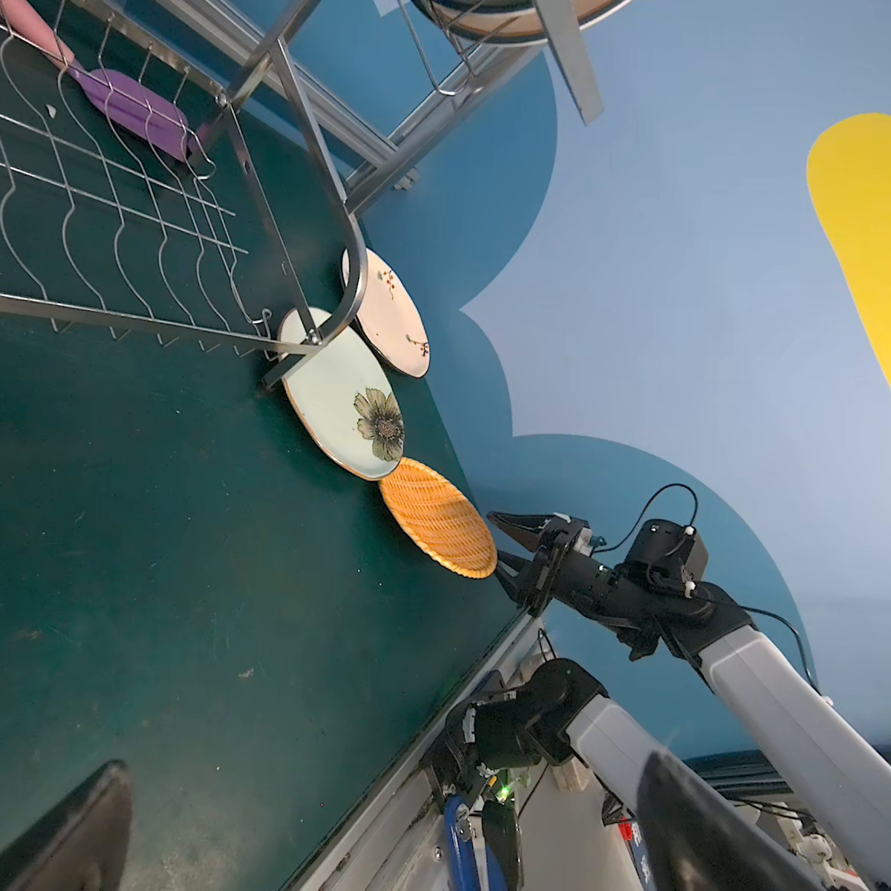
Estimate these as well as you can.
Is the dish rack at x=66, y=224 leftwards compared to the claw? Answer yes or no. Answer: Yes
How much distance separates the camera from the dish rack at x=66, y=224 in mm? Answer: 362 millimetres
Vertical misalignment, gripper frame, to the dish rack at x=66, y=224: how much and which way in mm? Answer: 88 millimetres up
